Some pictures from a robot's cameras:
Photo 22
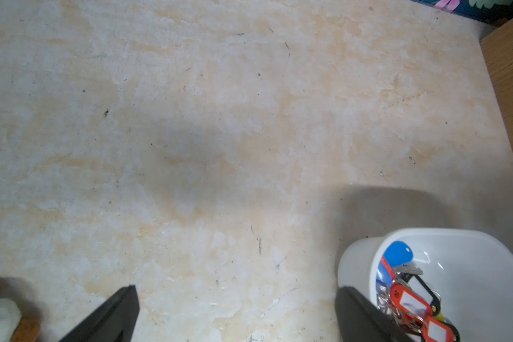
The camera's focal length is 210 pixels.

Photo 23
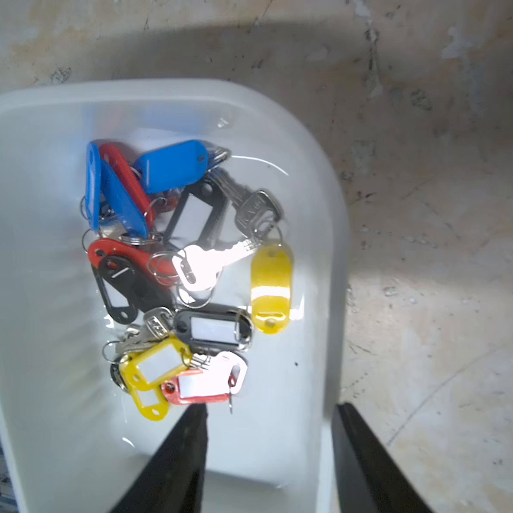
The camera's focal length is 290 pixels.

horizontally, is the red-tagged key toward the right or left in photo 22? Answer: right
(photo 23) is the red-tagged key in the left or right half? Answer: left
